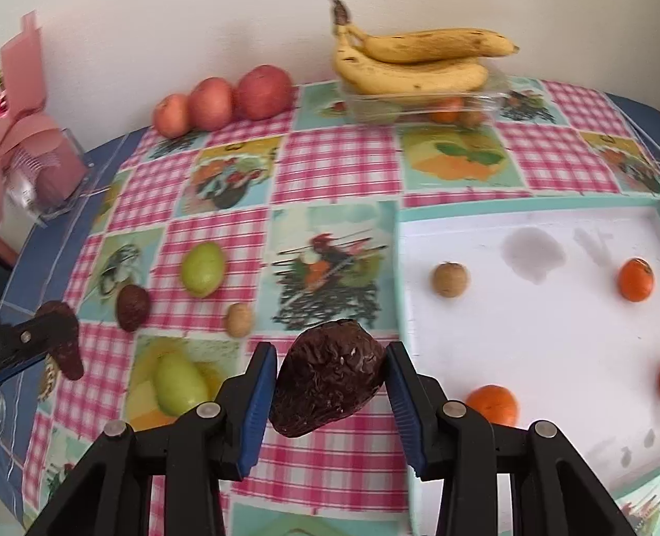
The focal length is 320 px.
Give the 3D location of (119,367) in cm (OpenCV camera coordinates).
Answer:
(-19.8, 9.4, 24.0)

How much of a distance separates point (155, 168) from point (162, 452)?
417 mm

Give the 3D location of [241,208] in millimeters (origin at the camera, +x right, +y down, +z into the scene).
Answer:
(-86, -58, 299)

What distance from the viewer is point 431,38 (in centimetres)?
25.8

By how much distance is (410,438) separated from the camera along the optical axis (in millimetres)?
74

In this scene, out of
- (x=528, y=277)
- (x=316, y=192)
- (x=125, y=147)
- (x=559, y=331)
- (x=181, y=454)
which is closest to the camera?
(x=181, y=454)

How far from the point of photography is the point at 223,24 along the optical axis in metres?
0.337

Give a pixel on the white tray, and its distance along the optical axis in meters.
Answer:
[561, 328], 0.183 meters

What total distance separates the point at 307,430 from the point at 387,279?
0.145 meters

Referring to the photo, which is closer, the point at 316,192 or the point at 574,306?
the point at 574,306

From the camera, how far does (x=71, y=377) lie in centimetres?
14.4

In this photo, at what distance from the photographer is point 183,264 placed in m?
0.242

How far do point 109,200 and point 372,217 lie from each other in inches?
14.80

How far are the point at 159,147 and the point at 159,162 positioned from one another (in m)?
0.056

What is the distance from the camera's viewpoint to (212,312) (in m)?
0.252

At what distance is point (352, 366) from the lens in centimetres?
10.0

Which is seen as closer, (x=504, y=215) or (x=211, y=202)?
(x=504, y=215)

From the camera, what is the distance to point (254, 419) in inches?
2.98
